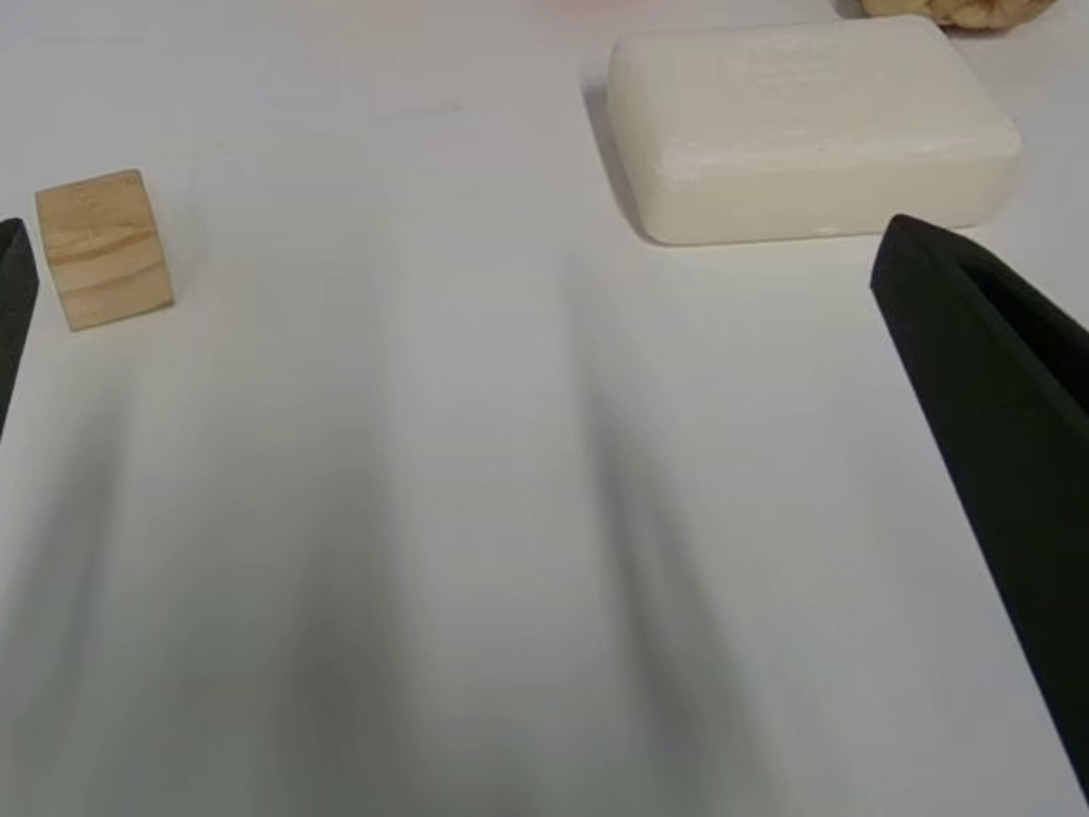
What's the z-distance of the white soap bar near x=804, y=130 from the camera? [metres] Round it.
It's roughly 0.26 metres from the lens.
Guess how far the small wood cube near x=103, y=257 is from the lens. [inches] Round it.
About 10 inches.
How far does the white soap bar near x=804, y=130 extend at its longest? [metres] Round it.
It's about 0.09 metres long.
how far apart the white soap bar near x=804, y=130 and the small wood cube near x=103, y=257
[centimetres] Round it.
roughly 16 centimetres
